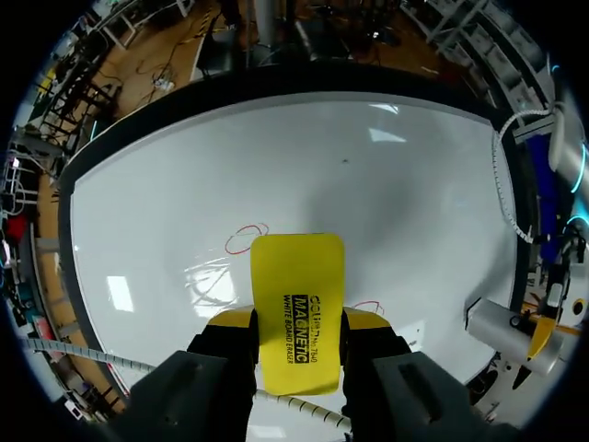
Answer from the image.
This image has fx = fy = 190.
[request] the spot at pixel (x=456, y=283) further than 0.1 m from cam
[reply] yes
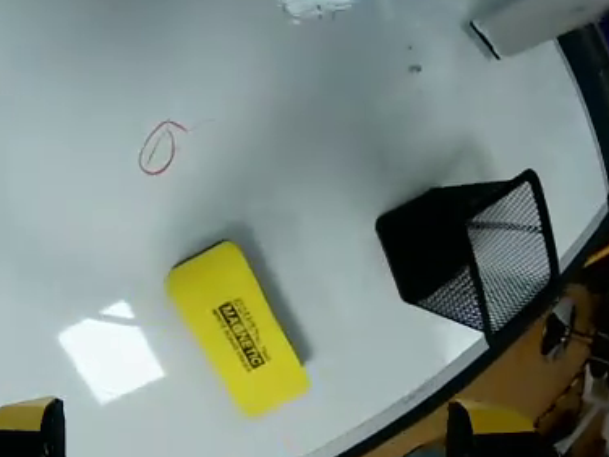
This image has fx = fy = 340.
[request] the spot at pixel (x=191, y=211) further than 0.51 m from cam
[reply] no
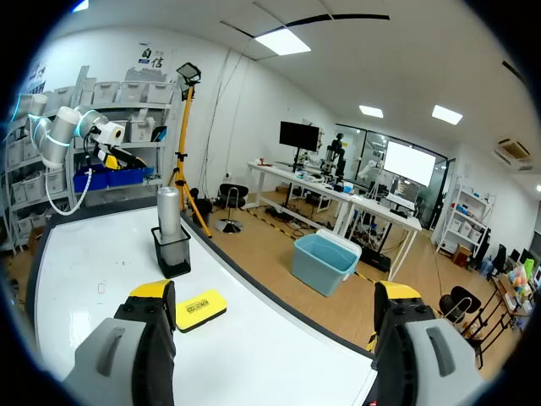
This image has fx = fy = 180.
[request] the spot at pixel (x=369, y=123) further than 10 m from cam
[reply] no
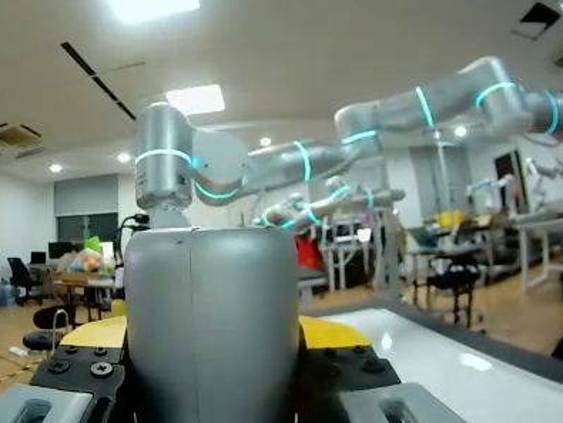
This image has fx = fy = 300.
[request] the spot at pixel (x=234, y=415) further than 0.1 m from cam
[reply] no
